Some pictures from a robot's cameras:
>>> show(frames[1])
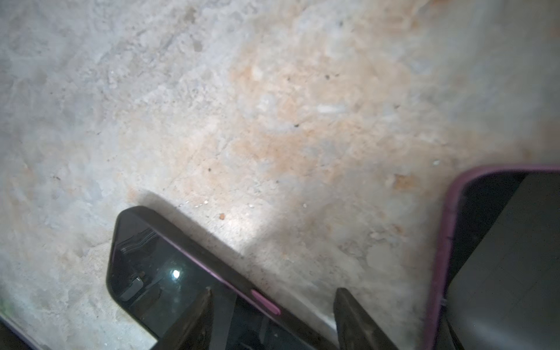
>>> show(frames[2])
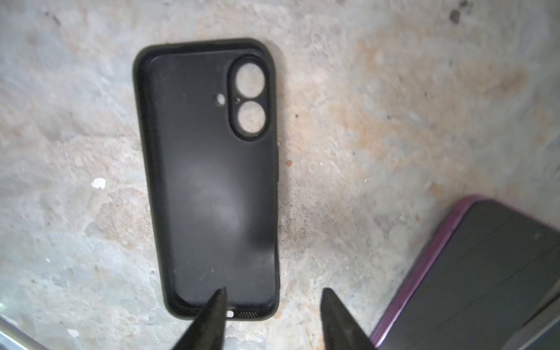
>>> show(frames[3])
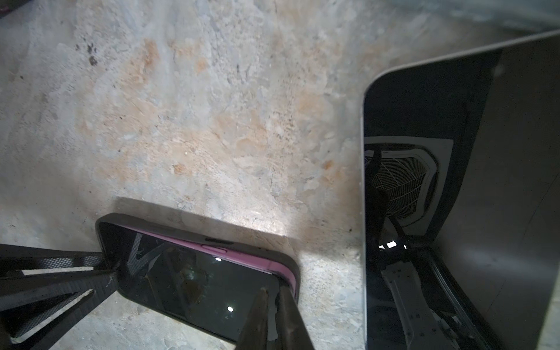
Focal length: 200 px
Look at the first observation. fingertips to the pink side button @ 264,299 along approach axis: 0.6 centimetres
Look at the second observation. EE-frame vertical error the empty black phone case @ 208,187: Up by 3.5 centimetres
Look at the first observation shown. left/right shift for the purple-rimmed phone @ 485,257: Right by 7.4 centimetres
